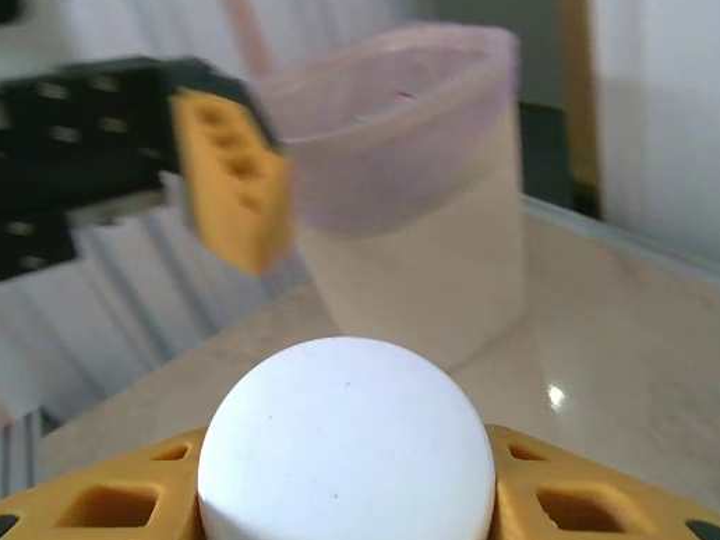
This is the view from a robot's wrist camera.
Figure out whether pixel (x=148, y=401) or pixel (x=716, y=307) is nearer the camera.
Pixel (x=716, y=307), it seems.
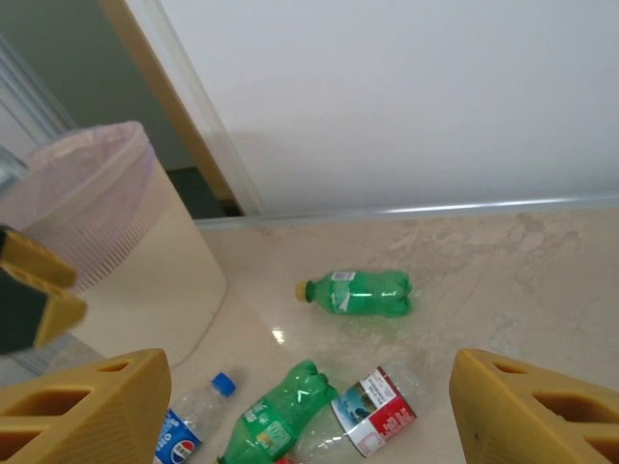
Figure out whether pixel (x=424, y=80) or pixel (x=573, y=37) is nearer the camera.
Pixel (x=573, y=37), it seems.
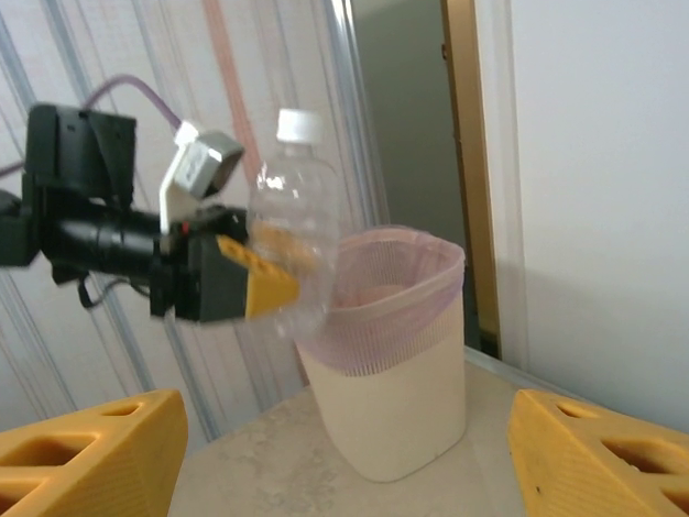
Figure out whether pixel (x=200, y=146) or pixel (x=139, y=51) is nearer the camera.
Pixel (x=200, y=146), it seems.
